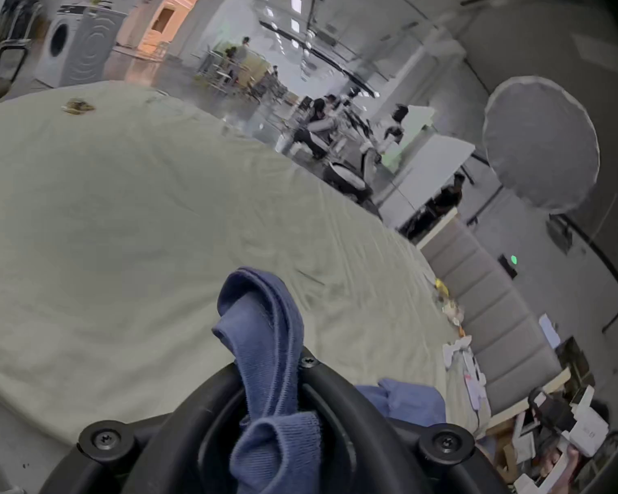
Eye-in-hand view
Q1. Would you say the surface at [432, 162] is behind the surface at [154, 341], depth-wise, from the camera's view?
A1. yes

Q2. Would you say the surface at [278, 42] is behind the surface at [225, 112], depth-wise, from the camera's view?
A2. yes

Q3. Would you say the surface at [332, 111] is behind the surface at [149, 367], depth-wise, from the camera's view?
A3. yes

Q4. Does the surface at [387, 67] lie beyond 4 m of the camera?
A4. yes

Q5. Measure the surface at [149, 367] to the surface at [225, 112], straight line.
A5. around 4.24 m

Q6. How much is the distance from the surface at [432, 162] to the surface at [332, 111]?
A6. around 1.92 m

